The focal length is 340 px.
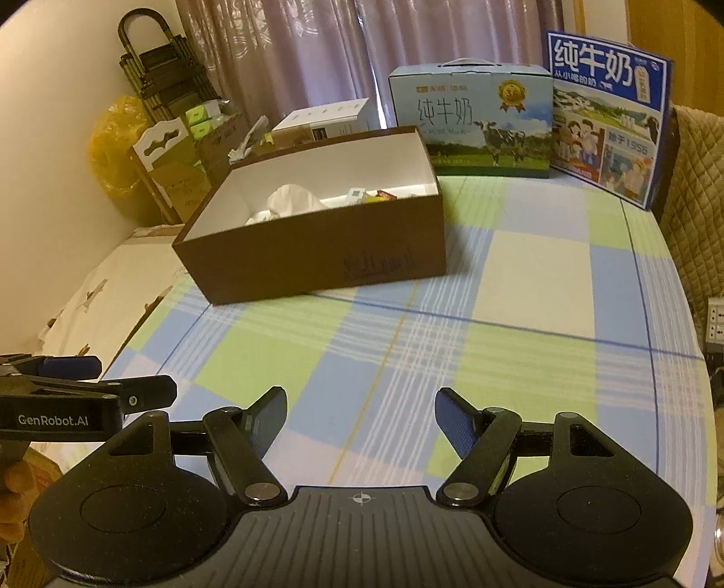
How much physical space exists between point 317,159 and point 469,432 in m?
0.546

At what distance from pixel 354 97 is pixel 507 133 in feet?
3.960

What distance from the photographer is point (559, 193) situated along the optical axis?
1.593 ft

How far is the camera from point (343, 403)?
0.325 meters

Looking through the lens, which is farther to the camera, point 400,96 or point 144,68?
point 144,68

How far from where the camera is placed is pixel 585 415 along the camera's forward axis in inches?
10.06

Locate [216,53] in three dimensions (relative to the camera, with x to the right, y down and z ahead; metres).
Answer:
(-0.827, -1.470, 1.362)

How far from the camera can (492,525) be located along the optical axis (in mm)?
47

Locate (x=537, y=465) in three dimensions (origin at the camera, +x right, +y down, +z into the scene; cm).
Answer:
(13.5, 11.8, 21.7)

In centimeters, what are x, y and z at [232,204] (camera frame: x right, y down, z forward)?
(-23.2, -19.3, 55.1)

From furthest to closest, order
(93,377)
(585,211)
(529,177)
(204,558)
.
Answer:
(529,177)
(585,211)
(93,377)
(204,558)

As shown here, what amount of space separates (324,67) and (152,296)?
128.5cm

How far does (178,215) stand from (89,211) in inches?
21.31

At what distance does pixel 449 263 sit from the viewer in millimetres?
428

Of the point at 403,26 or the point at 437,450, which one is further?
the point at 403,26

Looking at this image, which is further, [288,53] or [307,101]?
[307,101]

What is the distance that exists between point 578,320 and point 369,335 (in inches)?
9.49

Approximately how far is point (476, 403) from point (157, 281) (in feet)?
3.914

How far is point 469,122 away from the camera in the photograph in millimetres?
484

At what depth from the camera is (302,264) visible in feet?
1.327

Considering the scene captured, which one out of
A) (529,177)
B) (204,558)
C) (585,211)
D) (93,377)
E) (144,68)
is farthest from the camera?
(144,68)

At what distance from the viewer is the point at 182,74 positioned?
1.377 m

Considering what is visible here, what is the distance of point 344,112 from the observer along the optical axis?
0.560 metres
